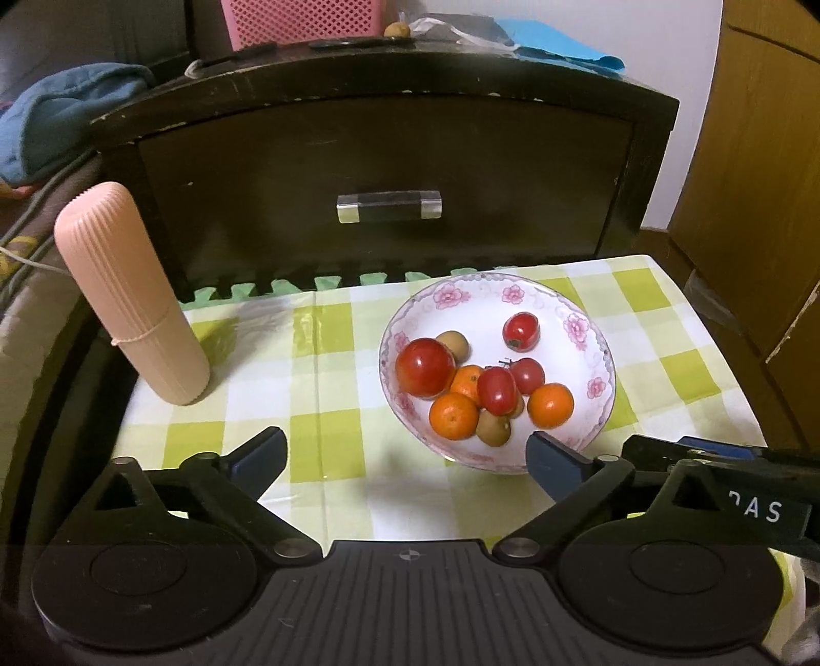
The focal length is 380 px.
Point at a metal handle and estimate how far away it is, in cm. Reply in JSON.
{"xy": [411, 204], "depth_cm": 30.1}
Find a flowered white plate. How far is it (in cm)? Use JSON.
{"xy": [476, 304], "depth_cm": 32.5}
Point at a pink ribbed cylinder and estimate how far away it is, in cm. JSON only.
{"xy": [101, 236], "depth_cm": 15.1}
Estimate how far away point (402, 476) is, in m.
0.25
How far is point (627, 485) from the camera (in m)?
0.08
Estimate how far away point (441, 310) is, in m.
0.32
